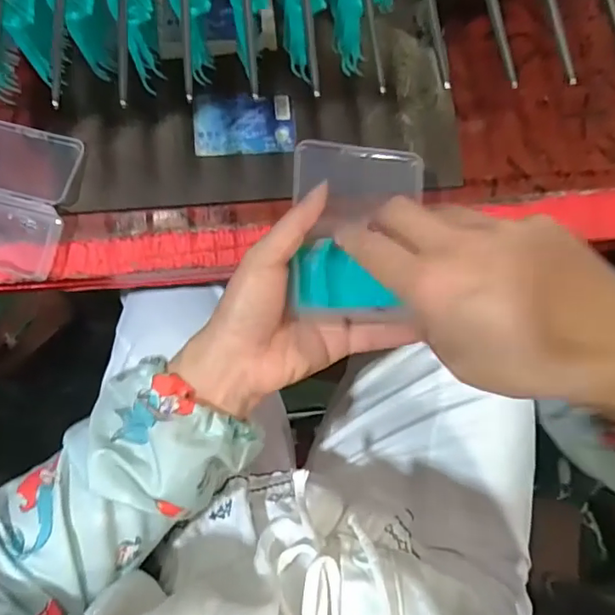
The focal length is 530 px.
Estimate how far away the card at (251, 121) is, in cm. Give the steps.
Opposite edges: (193, 127), (295, 122)
Actual size ~ 7.6 cm
Size in pixels = sqrt((295 - 193)**2 + (127 - 122)**2) = 102 px
Depth = focal length * actual size / size in pixels = 530 * 7.6 / 102 = 39.5 cm
